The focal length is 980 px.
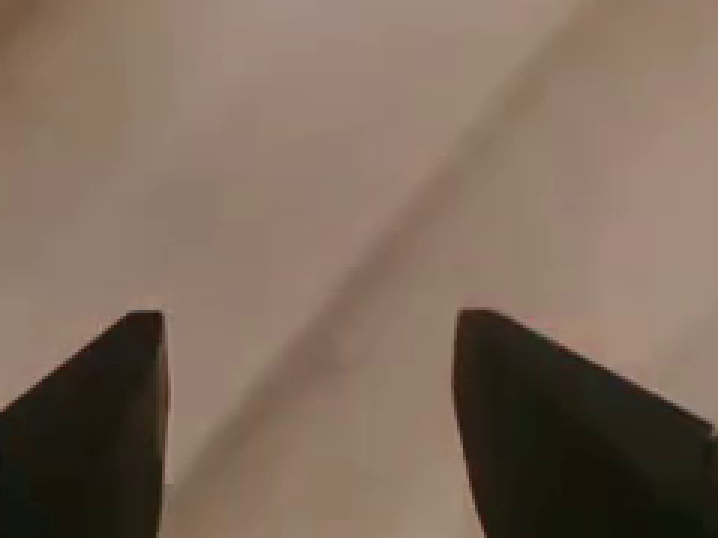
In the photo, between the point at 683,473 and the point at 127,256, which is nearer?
the point at 683,473

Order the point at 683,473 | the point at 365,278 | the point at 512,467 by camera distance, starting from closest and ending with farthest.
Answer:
the point at 683,473
the point at 512,467
the point at 365,278

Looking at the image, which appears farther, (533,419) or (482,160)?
(482,160)

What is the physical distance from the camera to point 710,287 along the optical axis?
0.704 feet

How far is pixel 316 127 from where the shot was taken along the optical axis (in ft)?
0.58

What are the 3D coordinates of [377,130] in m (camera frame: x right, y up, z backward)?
(0.003, 0.026, -0.180)

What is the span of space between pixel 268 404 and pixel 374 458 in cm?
2.5

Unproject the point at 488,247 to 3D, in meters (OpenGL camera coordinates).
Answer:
(0.024, 0.004, -0.194)

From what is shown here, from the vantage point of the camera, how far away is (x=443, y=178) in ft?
0.61

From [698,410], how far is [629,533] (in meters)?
0.16

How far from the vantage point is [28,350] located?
0.545ft

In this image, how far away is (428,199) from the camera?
18.7cm

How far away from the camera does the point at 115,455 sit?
3.04 inches

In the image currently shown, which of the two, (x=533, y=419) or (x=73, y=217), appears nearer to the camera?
(x=533, y=419)

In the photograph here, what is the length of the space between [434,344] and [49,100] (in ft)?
0.28

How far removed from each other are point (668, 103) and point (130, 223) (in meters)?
0.11

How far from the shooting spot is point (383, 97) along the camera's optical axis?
0.18 m

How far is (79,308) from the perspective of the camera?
0.550 feet

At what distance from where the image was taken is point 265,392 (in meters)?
0.18

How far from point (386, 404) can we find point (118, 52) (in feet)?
0.28

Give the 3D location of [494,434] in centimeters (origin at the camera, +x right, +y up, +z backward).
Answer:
(1.2, -1.5, -9.6)

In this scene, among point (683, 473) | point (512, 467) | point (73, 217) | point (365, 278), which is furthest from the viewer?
point (365, 278)

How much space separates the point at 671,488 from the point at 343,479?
0.424 feet
